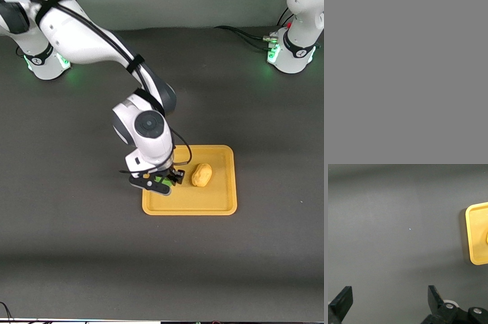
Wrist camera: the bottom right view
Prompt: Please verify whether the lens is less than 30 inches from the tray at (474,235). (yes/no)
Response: Yes.

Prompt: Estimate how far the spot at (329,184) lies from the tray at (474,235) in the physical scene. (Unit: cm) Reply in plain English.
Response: The estimated distance from the spot at (329,184) to the tray at (474,235) is 67.1 centimetres.

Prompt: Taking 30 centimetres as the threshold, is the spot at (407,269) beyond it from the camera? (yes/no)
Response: Yes.

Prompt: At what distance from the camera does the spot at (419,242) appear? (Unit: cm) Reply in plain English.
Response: The spot at (419,242) appears at a camera distance of 58.5 centimetres.

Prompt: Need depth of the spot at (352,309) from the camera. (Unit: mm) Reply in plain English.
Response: The estimated depth of the spot at (352,309) from the camera is 603 millimetres.

